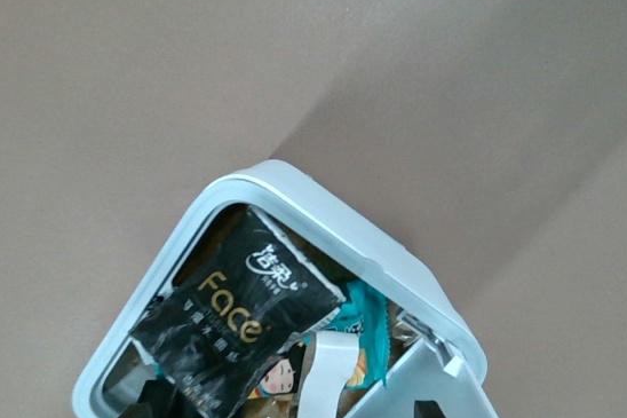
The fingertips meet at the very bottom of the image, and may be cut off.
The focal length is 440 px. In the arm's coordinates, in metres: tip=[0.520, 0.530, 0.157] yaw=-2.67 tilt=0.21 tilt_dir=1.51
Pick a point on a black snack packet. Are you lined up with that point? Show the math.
Black snack packet: pixel (258, 294)
Going straight down, the gripper lands at: (300, 340)
Gap right in the image ≈ -0.015 m
Gap up in the image ≈ 0.031 m
Image right, in the arm's axes = (cos(yaw), sin(yaw)) = (cos(-2.67), sin(-2.67)) = (-0.891, -0.454)
Image up, in the arm's axes = (-sin(yaw), cos(yaw)) = (0.454, -0.891)
Move = gap right × image right + gap up × image up = -0.015 × (-0.891, -0.454) + 0.031 × (0.454, -0.891) = (0.027, -0.021) m
New position = tip + move = (0.520, 0.530) + (0.027, -0.021) = (0.547, 0.509) m
Length of the move = √(0.027² + (-0.021)²) = 0.034 m
Lined up (within 0.02 m)? 0.034 ≥ 0.02, so no
